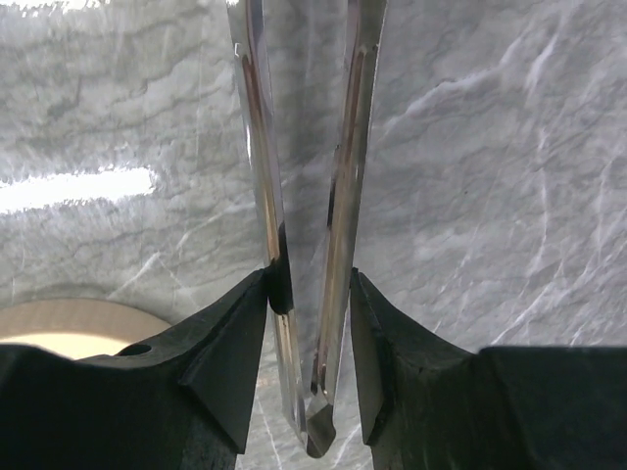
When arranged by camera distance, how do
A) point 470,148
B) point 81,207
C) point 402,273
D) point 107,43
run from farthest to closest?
point 402,273
point 470,148
point 81,207
point 107,43

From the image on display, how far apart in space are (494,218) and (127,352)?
170mm

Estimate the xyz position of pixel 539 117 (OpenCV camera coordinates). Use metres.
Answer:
(0.095, -0.051, 0.167)

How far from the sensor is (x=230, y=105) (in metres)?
0.136

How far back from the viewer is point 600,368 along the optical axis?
33 millimetres

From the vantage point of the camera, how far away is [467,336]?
22.7 cm

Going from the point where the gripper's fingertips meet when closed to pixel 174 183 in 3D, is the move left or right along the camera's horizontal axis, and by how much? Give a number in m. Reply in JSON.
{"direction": "left", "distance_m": 0.050}

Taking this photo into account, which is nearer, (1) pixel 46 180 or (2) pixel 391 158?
(1) pixel 46 180

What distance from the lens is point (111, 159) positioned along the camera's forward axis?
13.5cm

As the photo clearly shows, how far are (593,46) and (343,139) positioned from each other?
111 mm

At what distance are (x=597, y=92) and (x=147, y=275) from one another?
0.688 ft

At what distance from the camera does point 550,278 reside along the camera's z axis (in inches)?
8.65

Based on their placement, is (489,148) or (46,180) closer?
(46,180)

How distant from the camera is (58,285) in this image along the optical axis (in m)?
0.153

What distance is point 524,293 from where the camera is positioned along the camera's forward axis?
22.1 centimetres

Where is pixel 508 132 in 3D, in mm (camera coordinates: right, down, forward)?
(82, -44, 167)

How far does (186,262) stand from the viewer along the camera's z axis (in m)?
0.162

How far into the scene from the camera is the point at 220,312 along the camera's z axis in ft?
0.336

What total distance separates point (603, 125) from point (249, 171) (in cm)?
16.4

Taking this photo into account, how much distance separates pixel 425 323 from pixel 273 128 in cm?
13.7

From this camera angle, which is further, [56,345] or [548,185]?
[548,185]

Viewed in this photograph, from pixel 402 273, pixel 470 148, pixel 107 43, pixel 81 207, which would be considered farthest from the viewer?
pixel 402 273

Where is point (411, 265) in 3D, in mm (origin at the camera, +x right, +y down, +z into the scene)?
(45, 16, 191)

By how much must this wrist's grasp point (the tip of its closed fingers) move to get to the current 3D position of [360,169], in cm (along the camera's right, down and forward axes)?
(2.1, -4.4, 0.8)

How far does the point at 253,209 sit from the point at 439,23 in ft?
0.323

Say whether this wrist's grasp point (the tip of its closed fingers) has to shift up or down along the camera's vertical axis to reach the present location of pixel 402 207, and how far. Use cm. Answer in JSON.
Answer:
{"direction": "up", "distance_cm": 3.0}

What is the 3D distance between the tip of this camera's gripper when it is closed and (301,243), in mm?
25
